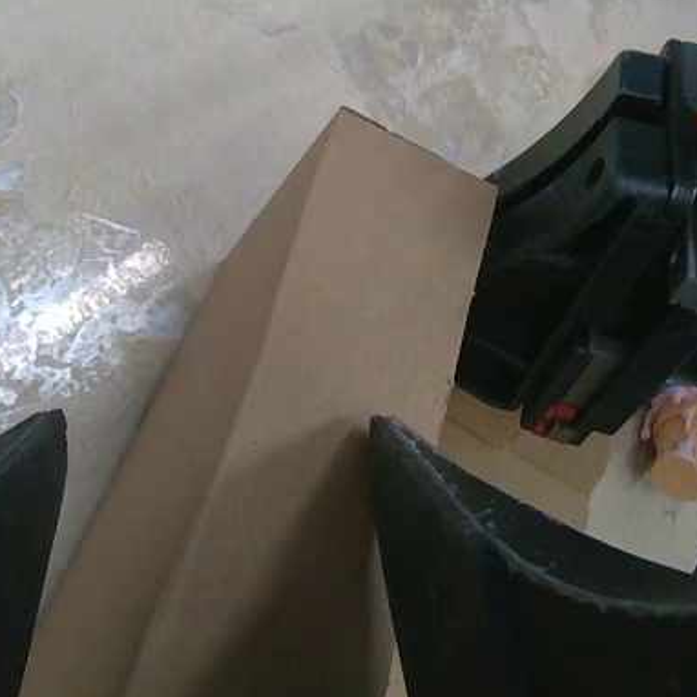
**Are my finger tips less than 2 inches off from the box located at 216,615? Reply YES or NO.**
YES

